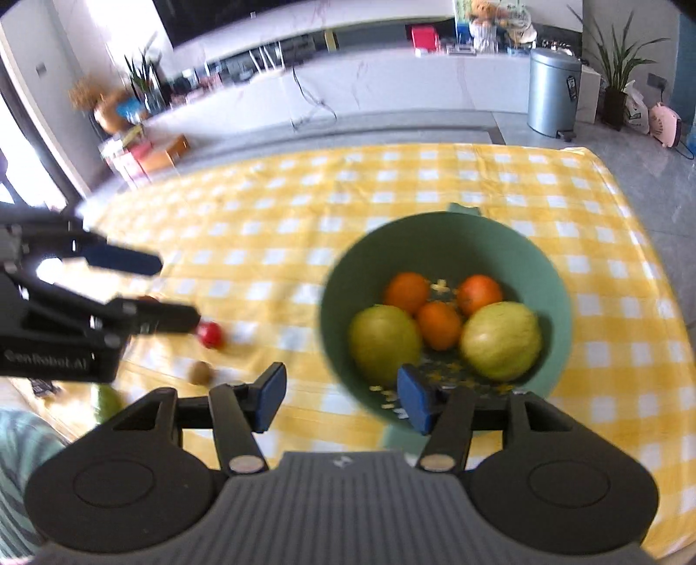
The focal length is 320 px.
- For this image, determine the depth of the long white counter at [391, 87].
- 140.9 centimeters from the camera.
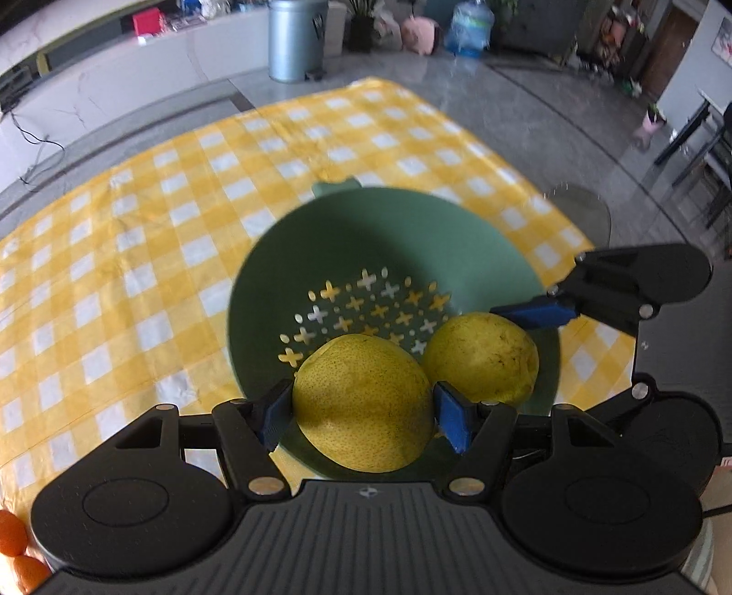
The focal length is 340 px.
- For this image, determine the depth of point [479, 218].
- 22.8 centimeters from the camera.
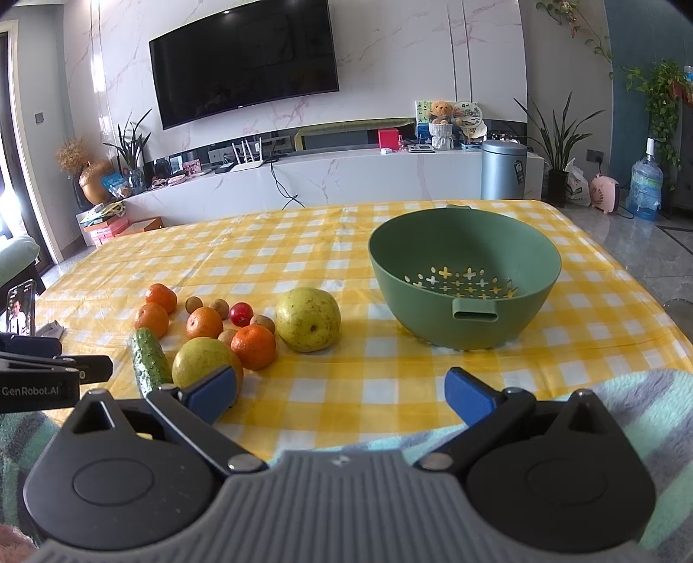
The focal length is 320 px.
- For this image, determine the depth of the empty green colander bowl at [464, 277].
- 39.4 centimeters from the camera.
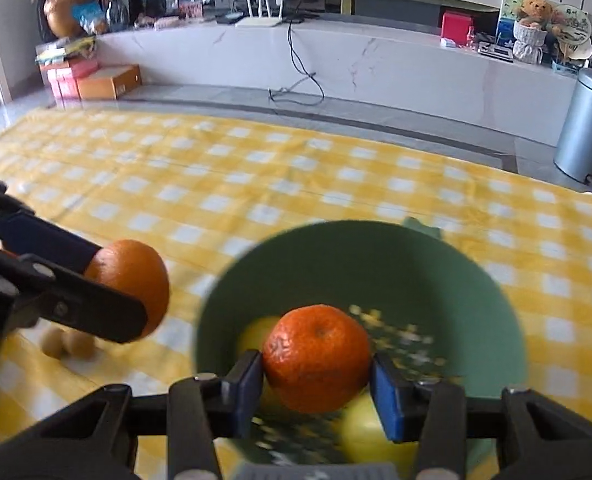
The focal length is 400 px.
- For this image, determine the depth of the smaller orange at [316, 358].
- 12.8 centimeters from the camera.
